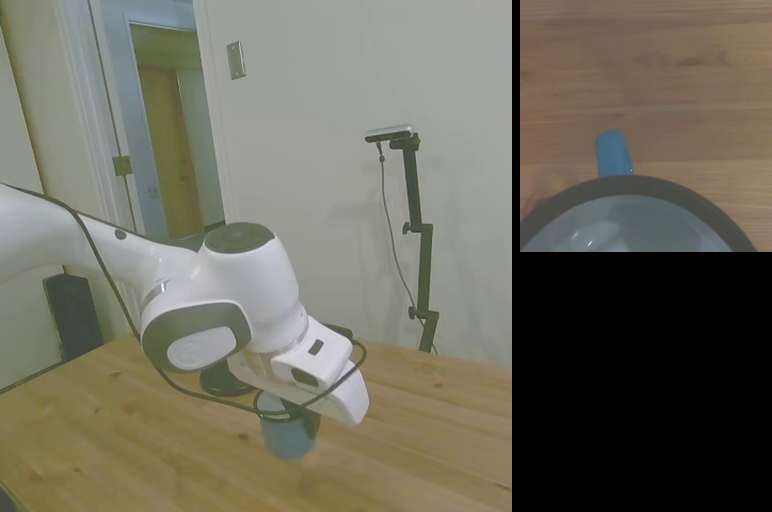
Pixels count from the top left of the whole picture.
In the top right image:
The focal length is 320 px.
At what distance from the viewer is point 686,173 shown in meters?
0.256

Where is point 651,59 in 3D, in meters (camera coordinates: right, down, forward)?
(0.005, -0.062, 0.299)

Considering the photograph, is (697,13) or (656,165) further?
(697,13)

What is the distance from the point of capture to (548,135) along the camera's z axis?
0.906ft

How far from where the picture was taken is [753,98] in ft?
0.906

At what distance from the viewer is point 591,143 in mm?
272

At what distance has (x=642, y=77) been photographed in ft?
0.962

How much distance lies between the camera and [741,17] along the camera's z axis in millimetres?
308

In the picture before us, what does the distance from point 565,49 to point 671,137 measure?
13.2 cm

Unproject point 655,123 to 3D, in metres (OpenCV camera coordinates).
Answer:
(0.008, -0.002, 0.275)

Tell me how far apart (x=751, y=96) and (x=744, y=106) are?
12 mm

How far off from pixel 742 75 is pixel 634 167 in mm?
126

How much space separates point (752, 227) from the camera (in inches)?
9.31

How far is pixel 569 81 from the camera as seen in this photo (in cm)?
29.6

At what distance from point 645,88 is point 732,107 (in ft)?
0.258
